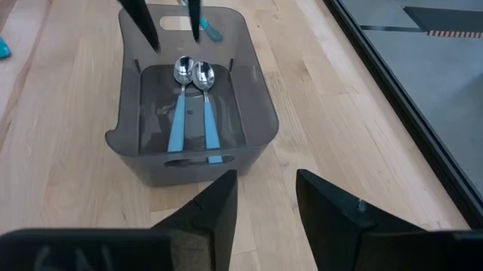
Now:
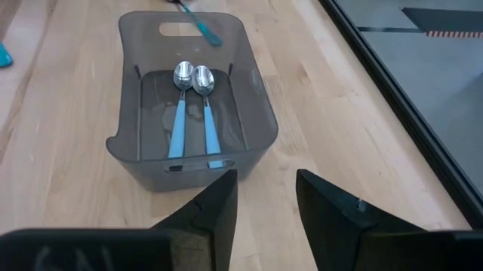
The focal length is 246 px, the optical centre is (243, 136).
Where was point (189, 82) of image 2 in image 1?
[190, 77]
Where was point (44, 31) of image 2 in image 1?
[43, 23]
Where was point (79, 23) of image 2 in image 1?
[79, 16]
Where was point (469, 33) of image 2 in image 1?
[470, 33]
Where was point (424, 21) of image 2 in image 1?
[425, 20]
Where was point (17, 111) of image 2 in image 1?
[15, 104]
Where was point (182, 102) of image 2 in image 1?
[182, 96]
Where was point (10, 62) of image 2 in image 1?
[9, 53]
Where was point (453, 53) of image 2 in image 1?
[453, 53]
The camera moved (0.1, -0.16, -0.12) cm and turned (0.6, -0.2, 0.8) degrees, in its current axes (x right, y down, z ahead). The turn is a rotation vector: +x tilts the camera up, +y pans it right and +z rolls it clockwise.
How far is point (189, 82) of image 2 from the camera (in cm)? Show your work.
In image 1: (190, 77)
Lens distortion: small
Without the rotation = (190, 77) rotated by (-0.6, 0.2, -0.8) degrees = (190, 80)
Disparity in y = 80 - 82 = -2 px, too small to triangulate
Depth by eye ≈ 31.8 cm
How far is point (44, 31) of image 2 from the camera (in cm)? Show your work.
In image 1: (43, 23)
Lens distortion: small
Without the rotation = (43, 23) rotated by (-0.6, 0.2, -0.8) degrees = (44, 29)
Disparity in y = 29 - 31 = -2 px, too small to triangulate
Depth by eye ≈ 34.7 cm
